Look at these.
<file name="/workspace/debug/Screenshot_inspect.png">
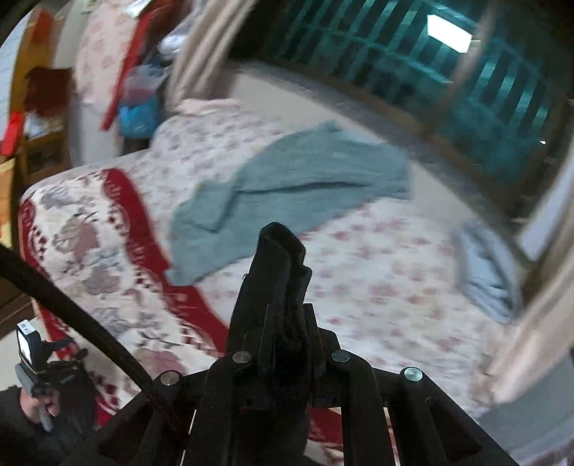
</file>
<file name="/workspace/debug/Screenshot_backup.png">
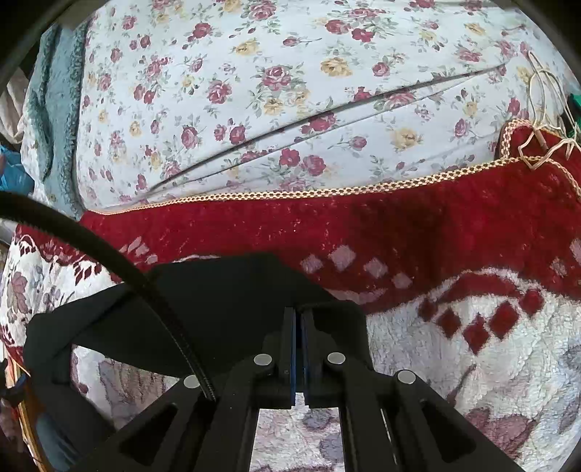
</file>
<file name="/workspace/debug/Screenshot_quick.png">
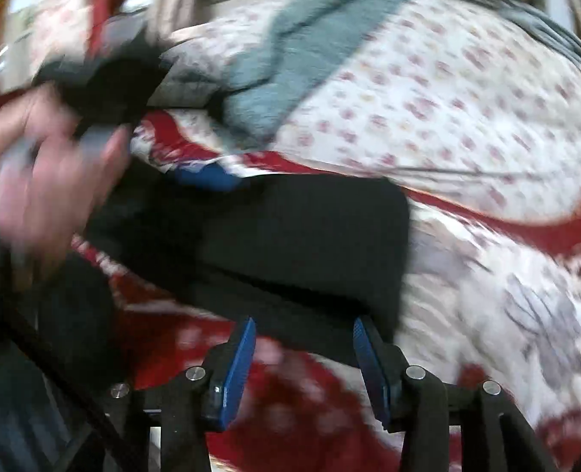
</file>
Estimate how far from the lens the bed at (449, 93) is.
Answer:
I'd estimate 17.7 inches.
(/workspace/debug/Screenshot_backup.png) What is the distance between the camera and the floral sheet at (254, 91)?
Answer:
Looks like 6.9 inches.
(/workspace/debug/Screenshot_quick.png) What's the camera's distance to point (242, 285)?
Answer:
Somewhere near 6.7 inches.
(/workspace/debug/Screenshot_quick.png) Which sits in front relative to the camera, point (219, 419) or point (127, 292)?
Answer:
Point (219, 419) is closer.
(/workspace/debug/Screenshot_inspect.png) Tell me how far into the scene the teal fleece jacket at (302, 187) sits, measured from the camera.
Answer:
Approximately 25.8 inches.
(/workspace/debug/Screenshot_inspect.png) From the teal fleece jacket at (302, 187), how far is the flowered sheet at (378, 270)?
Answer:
I get 12.4 inches.
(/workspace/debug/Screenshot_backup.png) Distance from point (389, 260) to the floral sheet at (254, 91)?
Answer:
The distance is about 8.3 inches.
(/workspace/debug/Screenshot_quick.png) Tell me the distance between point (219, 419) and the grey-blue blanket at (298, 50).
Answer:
Around 28.1 inches, point to point.
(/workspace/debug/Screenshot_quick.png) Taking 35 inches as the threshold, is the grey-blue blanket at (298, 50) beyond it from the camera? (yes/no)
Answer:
No.
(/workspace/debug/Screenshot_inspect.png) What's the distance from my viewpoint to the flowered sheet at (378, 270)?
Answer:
Estimated at 24.0 inches.
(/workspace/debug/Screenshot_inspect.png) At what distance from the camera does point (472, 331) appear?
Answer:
It's roughly 19.4 inches from the lens.
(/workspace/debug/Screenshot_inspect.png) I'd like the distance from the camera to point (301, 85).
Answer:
The camera is 34.6 inches from point (301, 85).
